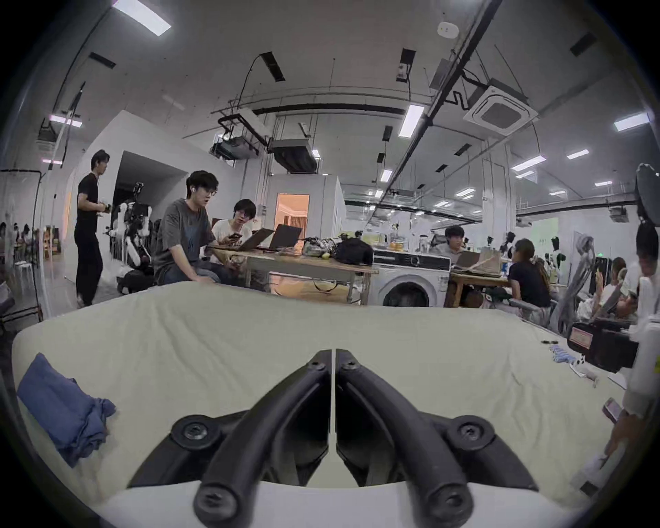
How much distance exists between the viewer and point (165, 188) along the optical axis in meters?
3.643

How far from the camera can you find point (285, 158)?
197.38 inches

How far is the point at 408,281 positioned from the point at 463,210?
827.9cm

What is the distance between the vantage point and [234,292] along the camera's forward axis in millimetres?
923

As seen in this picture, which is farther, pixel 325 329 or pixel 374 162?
pixel 374 162

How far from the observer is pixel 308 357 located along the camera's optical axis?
445 mm

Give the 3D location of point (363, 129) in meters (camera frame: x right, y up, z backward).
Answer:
(1.180, 4.796, -5.841)

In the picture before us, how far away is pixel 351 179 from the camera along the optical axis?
25.457ft

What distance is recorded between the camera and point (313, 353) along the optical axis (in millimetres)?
466

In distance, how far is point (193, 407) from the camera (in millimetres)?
213

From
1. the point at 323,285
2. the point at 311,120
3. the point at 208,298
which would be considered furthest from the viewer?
the point at 311,120

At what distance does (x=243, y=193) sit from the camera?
18.375 ft

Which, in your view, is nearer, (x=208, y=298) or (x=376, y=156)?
(x=208, y=298)

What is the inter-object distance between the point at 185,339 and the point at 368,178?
8549 millimetres

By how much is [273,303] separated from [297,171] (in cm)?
606.4

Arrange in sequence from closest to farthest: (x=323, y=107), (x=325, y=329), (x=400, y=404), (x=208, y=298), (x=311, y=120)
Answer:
(x=400, y=404) < (x=325, y=329) < (x=208, y=298) < (x=323, y=107) < (x=311, y=120)

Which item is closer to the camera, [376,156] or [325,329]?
[325,329]

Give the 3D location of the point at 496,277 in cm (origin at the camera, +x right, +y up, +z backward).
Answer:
(134.1, -10.4, -120.5)

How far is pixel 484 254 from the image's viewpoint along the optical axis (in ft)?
4.209

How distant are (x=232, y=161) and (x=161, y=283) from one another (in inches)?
235.00

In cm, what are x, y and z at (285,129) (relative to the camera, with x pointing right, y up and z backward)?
(-157.6, 472.8, -568.2)

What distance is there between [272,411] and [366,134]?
784.8 cm

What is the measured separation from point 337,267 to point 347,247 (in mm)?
238
